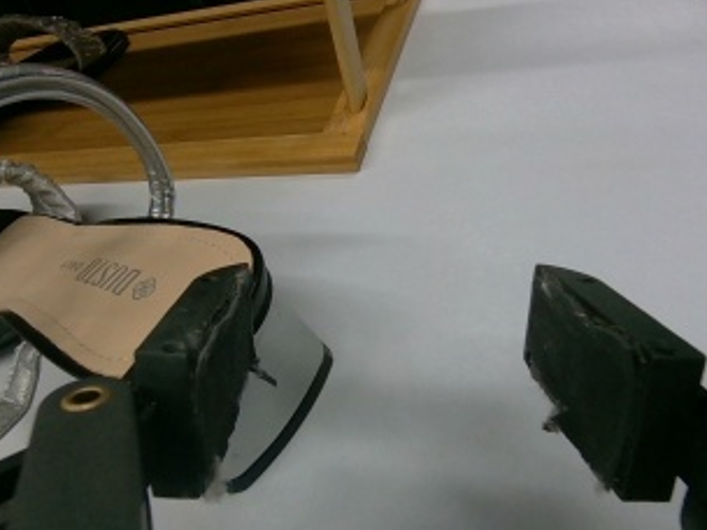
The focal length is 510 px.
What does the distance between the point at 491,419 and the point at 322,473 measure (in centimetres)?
4.9

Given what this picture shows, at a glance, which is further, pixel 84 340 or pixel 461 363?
pixel 461 363

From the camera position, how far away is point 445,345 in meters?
0.157

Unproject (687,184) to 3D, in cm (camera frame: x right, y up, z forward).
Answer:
(11.9, 2.9, 18.2)

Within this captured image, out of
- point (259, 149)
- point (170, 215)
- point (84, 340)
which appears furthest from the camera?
point (259, 149)

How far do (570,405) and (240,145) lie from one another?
207 mm

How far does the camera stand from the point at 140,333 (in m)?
0.097

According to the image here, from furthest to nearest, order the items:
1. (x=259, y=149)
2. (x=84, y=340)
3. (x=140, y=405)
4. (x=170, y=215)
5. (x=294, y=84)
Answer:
(x=294, y=84) → (x=259, y=149) → (x=170, y=215) → (x=84, y=340) → (x=140, y=405)

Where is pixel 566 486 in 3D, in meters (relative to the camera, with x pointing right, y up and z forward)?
(0.052, -0.054, 0.123)

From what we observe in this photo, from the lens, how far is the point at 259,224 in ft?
0.718

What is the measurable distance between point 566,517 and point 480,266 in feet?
0.272

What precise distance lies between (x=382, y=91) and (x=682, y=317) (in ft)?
0.583

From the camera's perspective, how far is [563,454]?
0.420ft

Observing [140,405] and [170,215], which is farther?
[170,215]

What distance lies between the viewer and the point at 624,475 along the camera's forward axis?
2.82 inches

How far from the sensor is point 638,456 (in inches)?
2.75

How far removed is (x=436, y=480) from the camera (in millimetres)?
130

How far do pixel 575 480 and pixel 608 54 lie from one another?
0.215m

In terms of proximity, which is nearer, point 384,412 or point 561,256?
point 384,412

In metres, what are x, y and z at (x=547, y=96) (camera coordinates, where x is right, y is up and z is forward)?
(0.091, 0.079, 0.238)

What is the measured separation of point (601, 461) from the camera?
0.251 ft

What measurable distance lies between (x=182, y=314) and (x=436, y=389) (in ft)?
0.297

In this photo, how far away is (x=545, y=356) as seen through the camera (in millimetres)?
94
